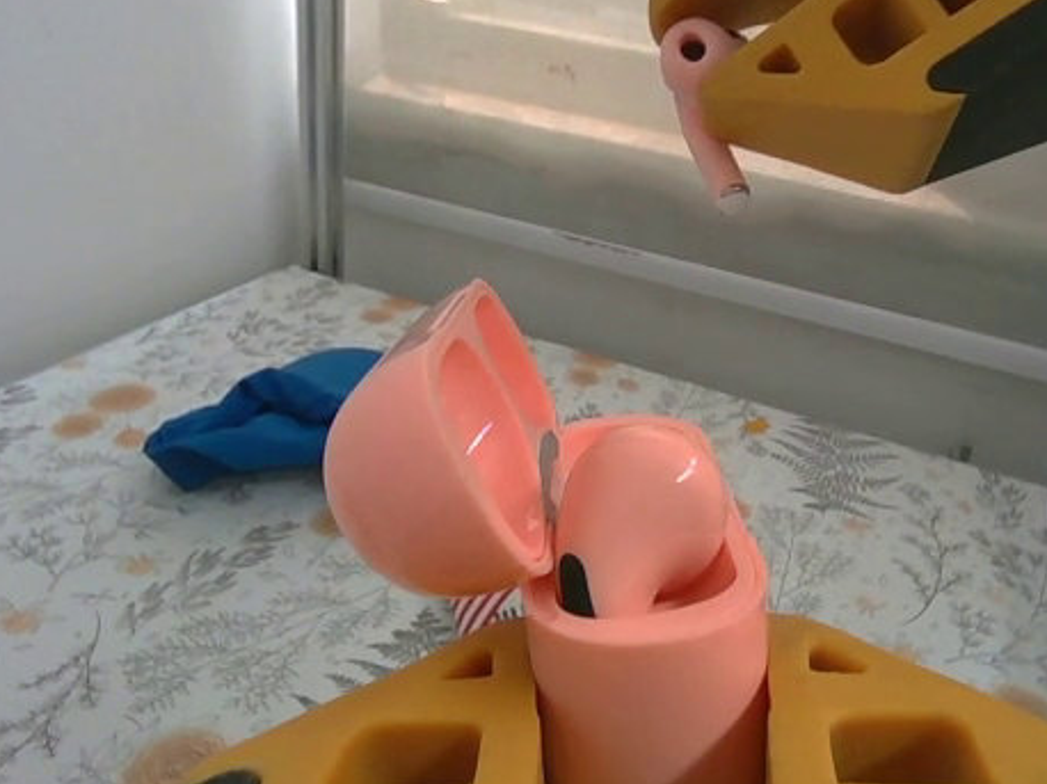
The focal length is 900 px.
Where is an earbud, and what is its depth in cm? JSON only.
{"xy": [643, 497], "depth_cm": 7.6}
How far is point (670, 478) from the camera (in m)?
0.08
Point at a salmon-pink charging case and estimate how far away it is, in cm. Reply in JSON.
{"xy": [451, 460], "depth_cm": 7.1}
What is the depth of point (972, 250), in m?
0.76
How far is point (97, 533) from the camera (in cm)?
49.9
